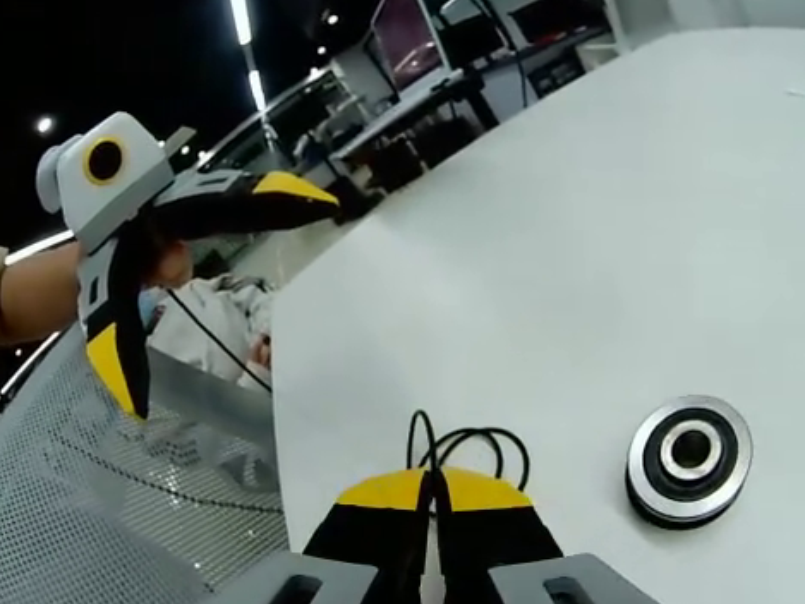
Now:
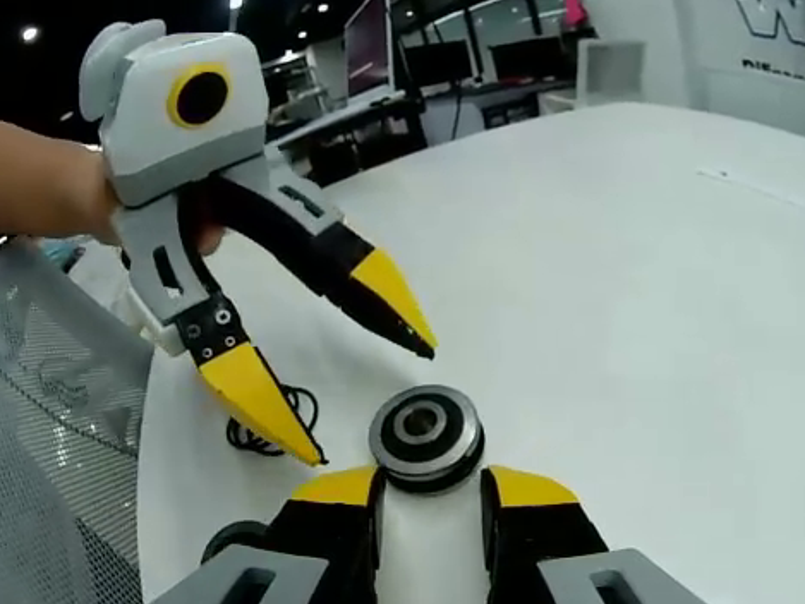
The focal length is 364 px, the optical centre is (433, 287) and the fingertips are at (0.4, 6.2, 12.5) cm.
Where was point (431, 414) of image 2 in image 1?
[705, 442]
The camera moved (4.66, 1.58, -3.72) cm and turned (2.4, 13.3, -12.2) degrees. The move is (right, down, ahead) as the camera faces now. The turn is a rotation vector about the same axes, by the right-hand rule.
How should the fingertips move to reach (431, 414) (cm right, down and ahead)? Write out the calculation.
Same point in image 1: (705, 442)
Lens distortion: too large to triangulate
Depth ≈ 13.1 cm
Right of the camera ≈ -0.1 cm
Down from the camera ≈ 4.8 cm
Offset = (right, down, depth) - fingertips = (-0.1, 4.8, 13.1) - (0.4, 6.2, 12.5) = (-0.5, -1.4, 0.6) cm
Is that point where the fingertips would close? maybe
